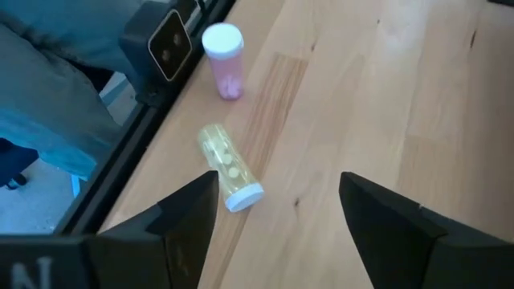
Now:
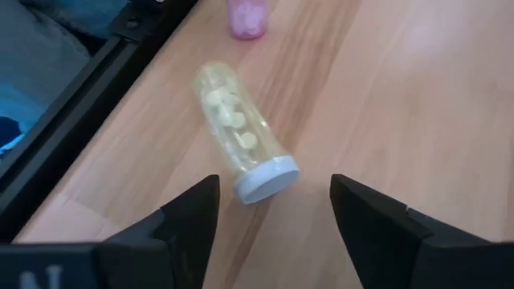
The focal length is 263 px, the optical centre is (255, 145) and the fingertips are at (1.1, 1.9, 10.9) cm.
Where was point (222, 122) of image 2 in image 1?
[216, 161]
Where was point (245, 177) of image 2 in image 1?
[231, 197]
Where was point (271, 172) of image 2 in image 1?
[247, 193]
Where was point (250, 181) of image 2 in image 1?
[234, 199]
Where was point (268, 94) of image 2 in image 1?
[246, 139]
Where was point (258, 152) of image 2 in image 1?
[239, 181]
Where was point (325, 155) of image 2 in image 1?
[281, 180]
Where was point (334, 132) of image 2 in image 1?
[287, 165]
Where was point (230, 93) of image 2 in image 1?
[222, 141]
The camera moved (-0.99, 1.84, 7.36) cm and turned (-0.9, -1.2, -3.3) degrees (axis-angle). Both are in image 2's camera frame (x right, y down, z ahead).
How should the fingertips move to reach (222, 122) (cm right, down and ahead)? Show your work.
In image 1: (216, 161)
Lens distortion: small
Without the rotation = (216, 161) rotated by (0.9, 1.2, 3.3) degrees = (221, 155)
Shift in y = 155 - 122 = 33 px
Pixels from centre = 155 - 145 = 10 px
Depth = (focal length × move down - pixels from centre × move ahead) / shift = (263 × 1.84 - 10 × 7.36) / 33 = (483.92 - 73.6) / 33 = 410.32 / 33 = 12.4 cm
Right of the camera = (x - centre x) × depth / focal length = (222 - 255) × 12.4 / 263 = -1.6 cm
Down from the camera = (y - centre y) × depth / focal length = (122 - 145) × 12.4 / 263 = -1.1 cm
Offset = (right, down, depth) - fingertips = (-1.6, -1.1, 12.4) - (1.1, 1.9, 10.9) = (-2.7, -3.0, 1.5) cm
Between the fingers? no
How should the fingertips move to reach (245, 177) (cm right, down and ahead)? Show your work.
In image 1: (231, 197)
Lens distortion: small
Without the rotation = (231, 197) rotated by (0.9, 1.2, 3.3) degrees = (234, 191)
Shift in y = 191 - 177 = 14 px
Pixels from centre = 191 - 145 = 46 px
Depth = (focal length × move down - pixels from centre × move ahead) / shift = (263 × 1.84 - 46 × 7.36) / 14 = (483.92 - 338.56) / 14 = 145.36 / 14 = 10.4 cm
Right of the camera = (x - centre x) × depth / focal length = (245 - 255) × 10.4 / 263 = -0.4 cm
Down from the camera = (y - centre y) × depth / focal length = (177 - 145) × 10.4 / 263 = 1.3 cm
Offset = (right, down, depth) - fingertips = (-0.4, 1.3, 10.4) - (1.1, 1.9, 10.9) = (-1.5, -0.6, -0.5) cm
Between the fingers? yes
